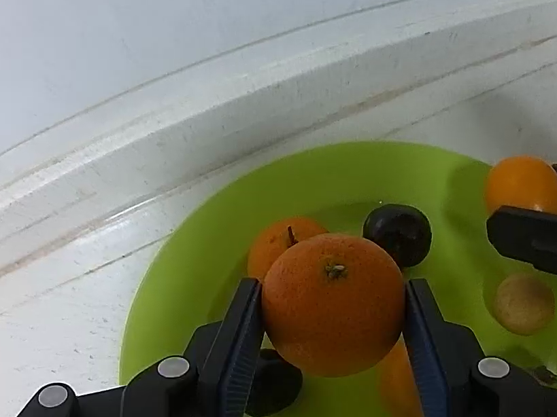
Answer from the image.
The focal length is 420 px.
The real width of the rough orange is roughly 1.4 in.
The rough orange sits 3.7 in from the camera.
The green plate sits 6.8 in from the camera.
